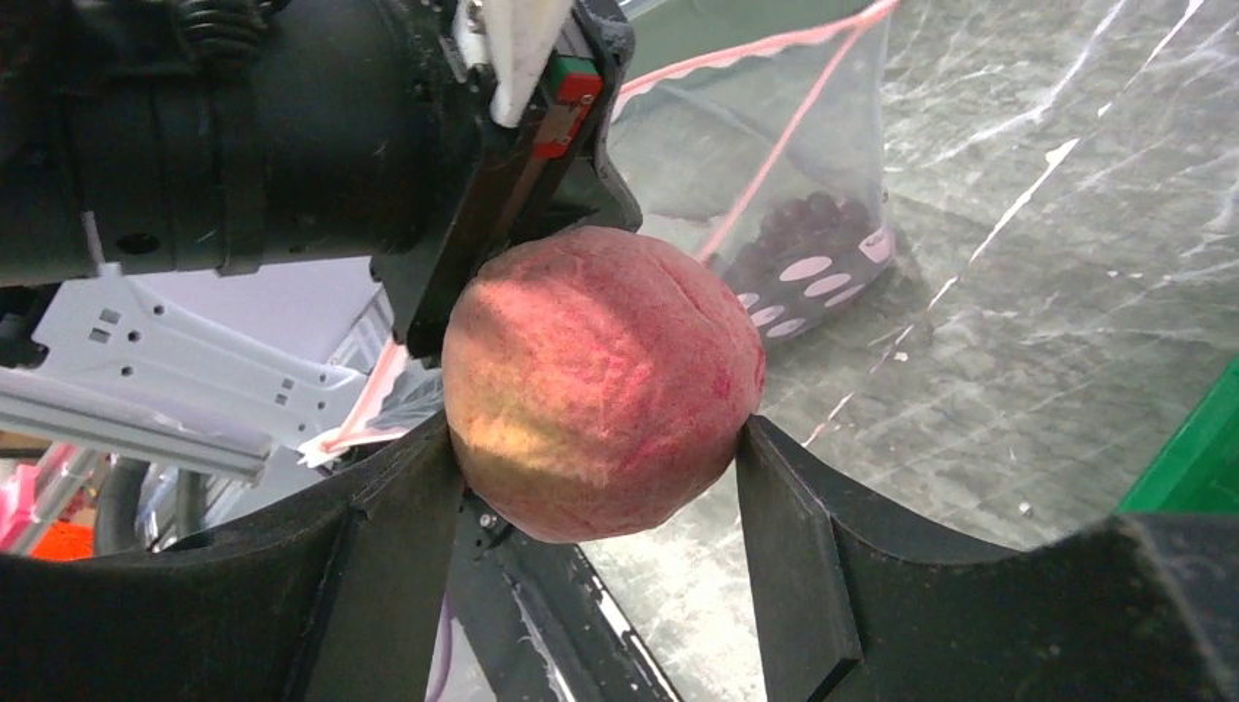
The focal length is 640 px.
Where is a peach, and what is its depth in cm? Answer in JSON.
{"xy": [604, 357], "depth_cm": 11.9}
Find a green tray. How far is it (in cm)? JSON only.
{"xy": [1190, 481], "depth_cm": 26.7}
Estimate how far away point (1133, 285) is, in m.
0.352
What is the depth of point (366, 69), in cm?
11.6
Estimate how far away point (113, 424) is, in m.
0.648
